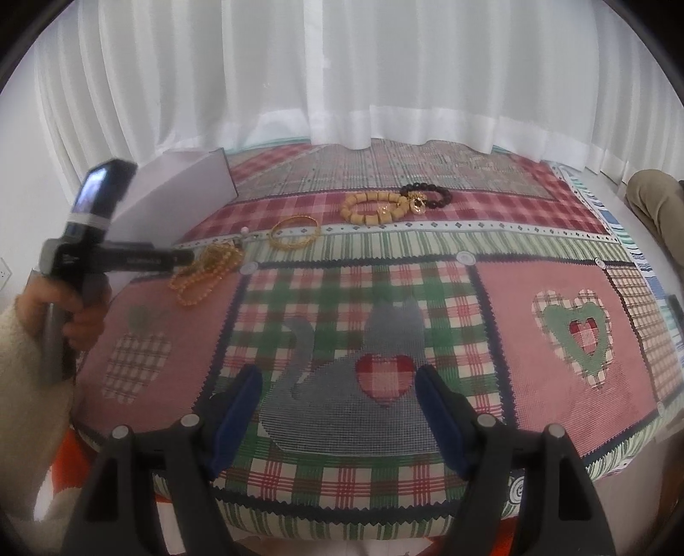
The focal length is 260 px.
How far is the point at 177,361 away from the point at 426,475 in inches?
9.47

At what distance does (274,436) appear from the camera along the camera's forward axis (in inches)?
6.61

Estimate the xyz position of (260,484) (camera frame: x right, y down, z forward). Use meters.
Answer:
(-0.054, 0.132, 0.142)

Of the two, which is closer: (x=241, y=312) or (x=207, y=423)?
(x=207, y=423)

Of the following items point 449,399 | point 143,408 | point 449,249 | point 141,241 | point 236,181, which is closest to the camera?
point 449,399

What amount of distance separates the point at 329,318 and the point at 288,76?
0.62 m

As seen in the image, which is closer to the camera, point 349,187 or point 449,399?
point 449,399

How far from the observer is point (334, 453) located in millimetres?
158

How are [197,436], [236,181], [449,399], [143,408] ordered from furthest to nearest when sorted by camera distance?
[236,181]
[143,408]
[449,399]
[197,436]

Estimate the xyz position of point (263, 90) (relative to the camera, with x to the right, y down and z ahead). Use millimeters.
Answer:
(-191, -528, 504)

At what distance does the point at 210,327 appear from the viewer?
0.803 ft

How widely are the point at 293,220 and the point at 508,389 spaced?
0.32 m

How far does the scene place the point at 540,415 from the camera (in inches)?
5.83

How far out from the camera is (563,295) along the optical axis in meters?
0.21

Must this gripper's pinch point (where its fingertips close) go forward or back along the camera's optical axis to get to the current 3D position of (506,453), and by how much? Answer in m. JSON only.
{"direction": "back", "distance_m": 0.075}

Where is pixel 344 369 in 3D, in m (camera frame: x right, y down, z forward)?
(0.005, 0.059, 0.203)

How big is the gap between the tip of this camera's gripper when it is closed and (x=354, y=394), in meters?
0.07

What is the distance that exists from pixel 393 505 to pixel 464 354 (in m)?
0.13

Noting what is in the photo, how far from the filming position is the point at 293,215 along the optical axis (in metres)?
0.36

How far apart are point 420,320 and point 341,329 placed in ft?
0.23

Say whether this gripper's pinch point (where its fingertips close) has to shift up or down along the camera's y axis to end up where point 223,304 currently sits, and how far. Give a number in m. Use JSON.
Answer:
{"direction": "up", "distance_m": 0.026}

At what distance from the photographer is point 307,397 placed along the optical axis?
18.9 cm

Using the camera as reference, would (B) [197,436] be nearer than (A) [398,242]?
Yes

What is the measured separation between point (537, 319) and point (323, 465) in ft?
0.76

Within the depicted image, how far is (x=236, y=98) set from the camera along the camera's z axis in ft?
1.62

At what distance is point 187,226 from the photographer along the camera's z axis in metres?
0.37

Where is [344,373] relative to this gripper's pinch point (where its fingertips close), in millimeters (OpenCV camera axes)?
(4, 25, 72)
